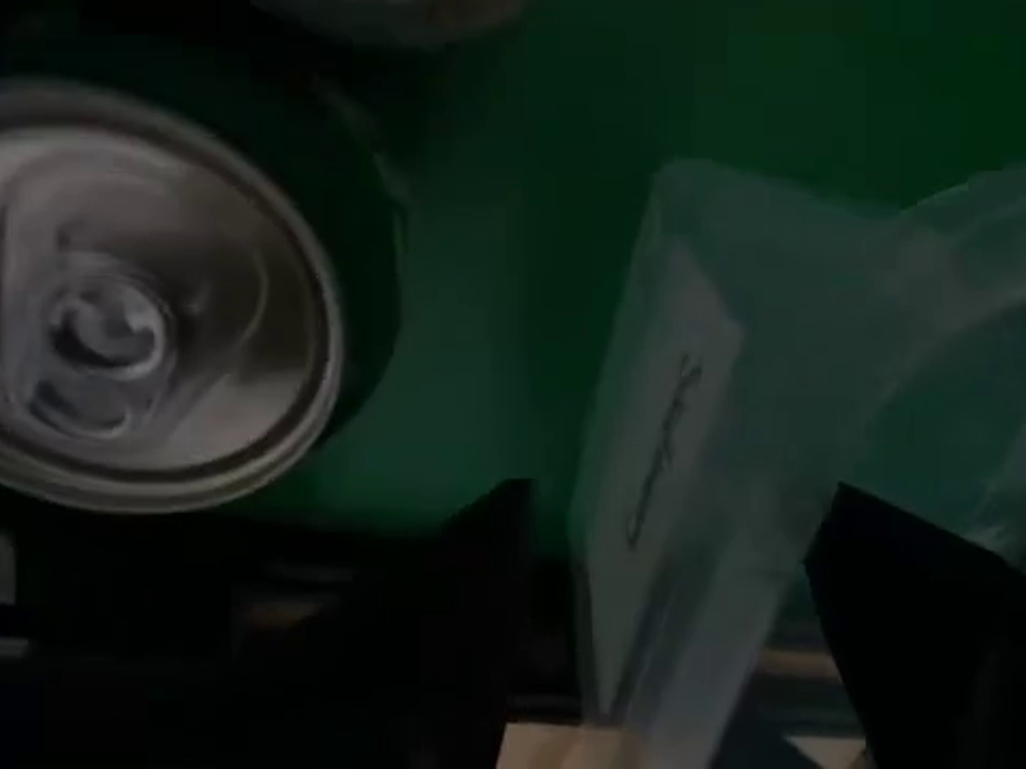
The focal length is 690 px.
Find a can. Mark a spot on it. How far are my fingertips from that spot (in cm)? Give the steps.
Where the fingertips would meet: at (661, 512), depth ≈ 11.0 cm
Can: at (148, 351), depth ≈ 8.5 cm
Ahead = object depth - fingertip depth = 8.5 - 11.0 = -2.5 cm
Right of the fingertips ≈ -6.6 cm
Down from the fingertips ≈ -2.4 cm
Total distance = √(ahead² + right² + down²) = √((-2.5)² + (-6.6)² + (-2.4)²) = 7.5 cm
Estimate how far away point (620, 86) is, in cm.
20.1
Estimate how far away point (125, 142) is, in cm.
7.5
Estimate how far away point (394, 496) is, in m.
0.250
